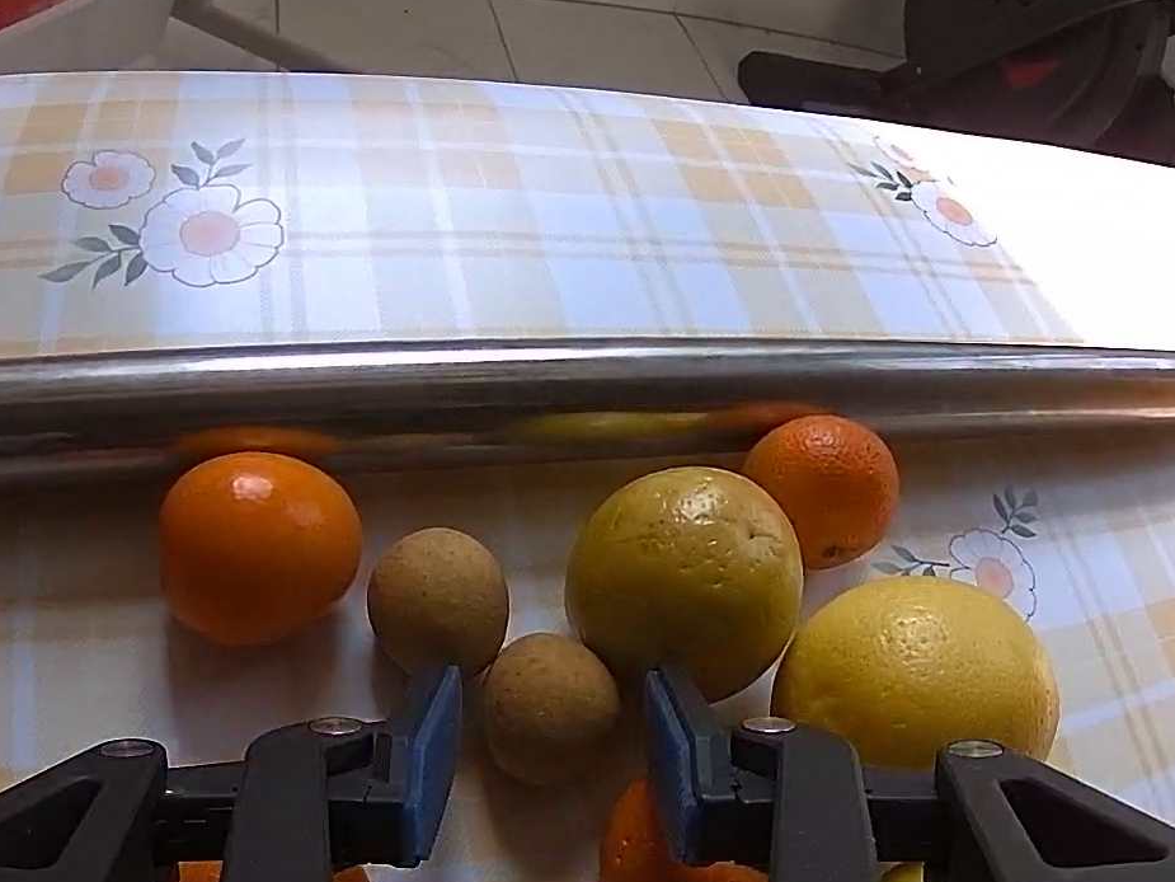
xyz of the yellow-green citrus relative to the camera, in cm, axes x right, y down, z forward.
(2.5, 2.2, 16.9)
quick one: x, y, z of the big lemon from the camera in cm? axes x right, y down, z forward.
(6.5, 3.8, 15.6)
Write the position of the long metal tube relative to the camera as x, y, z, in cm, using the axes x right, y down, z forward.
(0.4, -1.5, 20.1)
